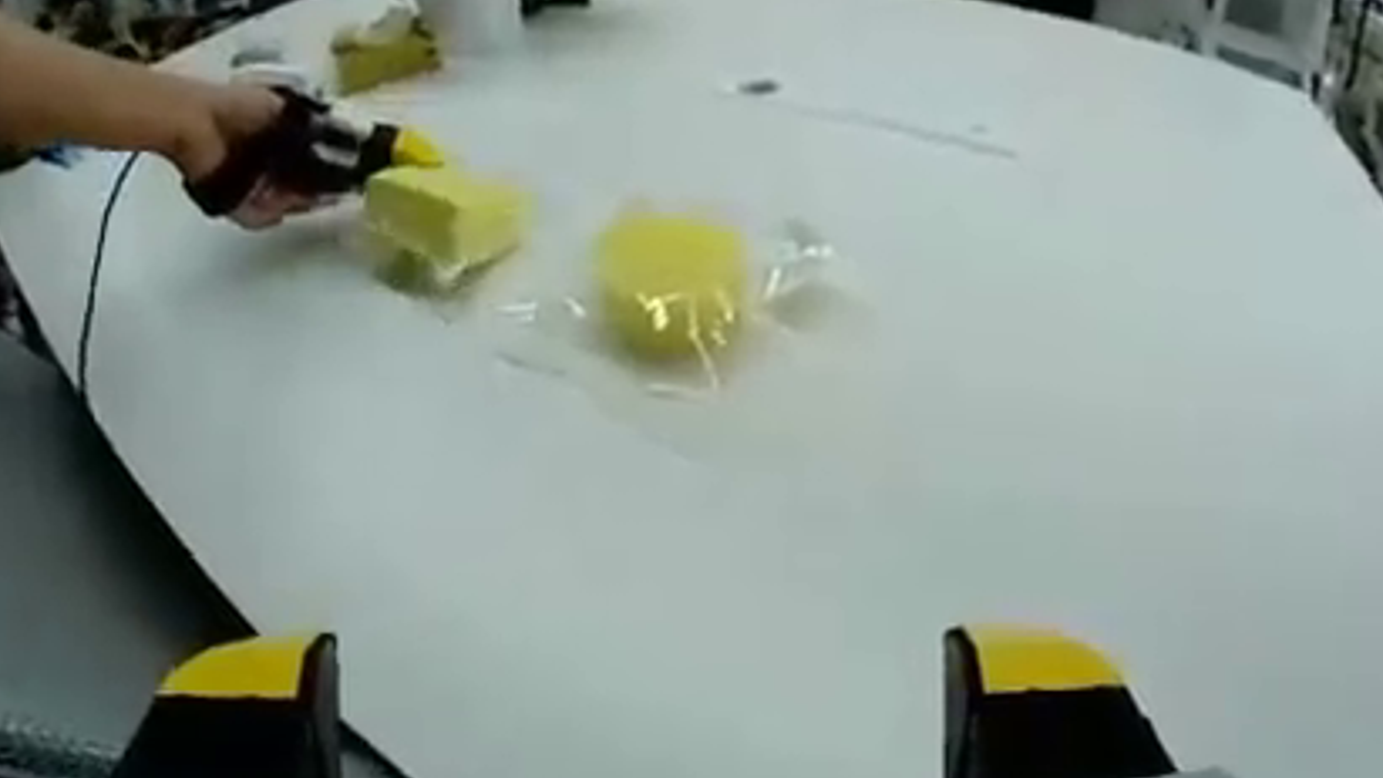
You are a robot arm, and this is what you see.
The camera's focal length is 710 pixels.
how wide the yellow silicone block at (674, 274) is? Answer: About 71 mm.
